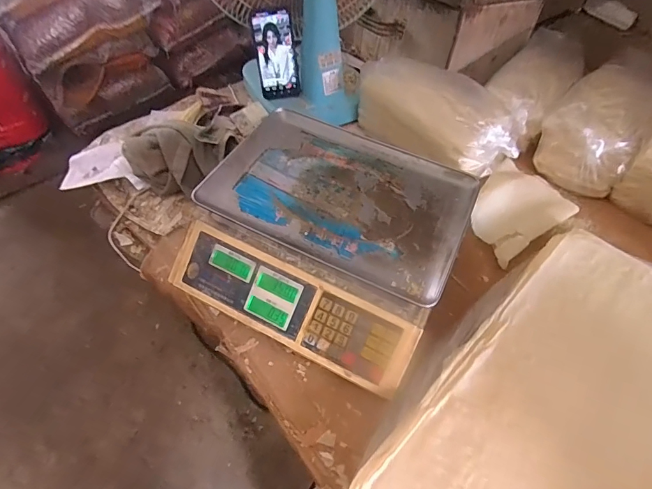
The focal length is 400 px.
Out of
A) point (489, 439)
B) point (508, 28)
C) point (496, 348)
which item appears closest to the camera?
point (489, 439)

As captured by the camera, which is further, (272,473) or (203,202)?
(272,473)

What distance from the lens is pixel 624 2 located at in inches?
40.80

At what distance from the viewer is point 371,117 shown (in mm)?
753

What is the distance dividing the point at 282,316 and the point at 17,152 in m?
1.353

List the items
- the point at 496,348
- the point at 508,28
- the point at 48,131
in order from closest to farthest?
the point at 496,348 → the point at 508,28 → the point at 48,131

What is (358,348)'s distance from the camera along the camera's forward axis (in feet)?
1.580

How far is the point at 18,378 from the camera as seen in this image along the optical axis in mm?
947

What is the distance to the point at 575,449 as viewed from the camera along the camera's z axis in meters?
0.428

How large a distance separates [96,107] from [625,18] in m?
1.658

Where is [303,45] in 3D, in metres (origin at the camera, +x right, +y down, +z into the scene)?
(-0.040, -0.365, 0.729)

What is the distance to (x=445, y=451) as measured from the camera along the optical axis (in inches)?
16.59

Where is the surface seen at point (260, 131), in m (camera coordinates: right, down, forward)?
(-0.100, -0.173, 0.609)

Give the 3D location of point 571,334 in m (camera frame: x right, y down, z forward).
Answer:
(0.308, 0.113, 0.498)

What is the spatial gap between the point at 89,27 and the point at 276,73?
897 millimetres

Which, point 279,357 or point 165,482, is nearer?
point 279,357

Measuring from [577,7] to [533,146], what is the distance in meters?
0.710

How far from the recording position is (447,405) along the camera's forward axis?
17.68 inches

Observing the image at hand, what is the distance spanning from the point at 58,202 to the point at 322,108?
85.1cm

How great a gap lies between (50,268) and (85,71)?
2.230 feet

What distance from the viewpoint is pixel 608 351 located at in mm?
487

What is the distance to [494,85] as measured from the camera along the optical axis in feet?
2.380

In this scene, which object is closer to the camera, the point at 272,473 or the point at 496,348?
the point at 496,348
